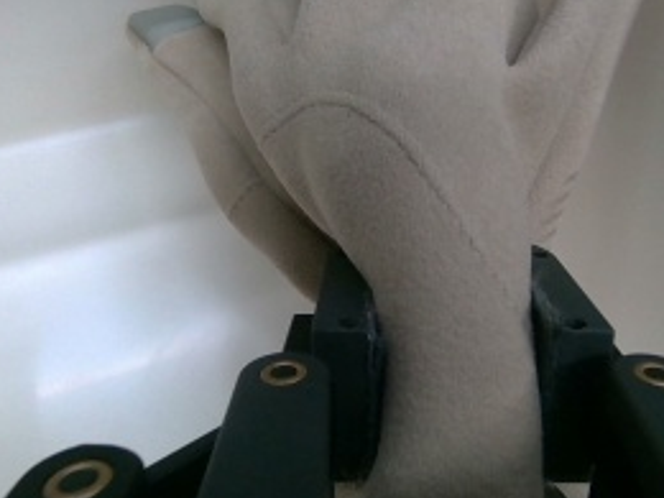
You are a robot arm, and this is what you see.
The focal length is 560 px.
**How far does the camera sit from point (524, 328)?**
~81 mm.

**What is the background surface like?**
Smooth, shiny and white

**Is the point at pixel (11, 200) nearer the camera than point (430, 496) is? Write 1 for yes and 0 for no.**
0

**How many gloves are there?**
One

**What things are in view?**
A beige glove and black gripper jaws

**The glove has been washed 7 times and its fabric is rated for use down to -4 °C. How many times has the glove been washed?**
The glove has been washed 7 times.

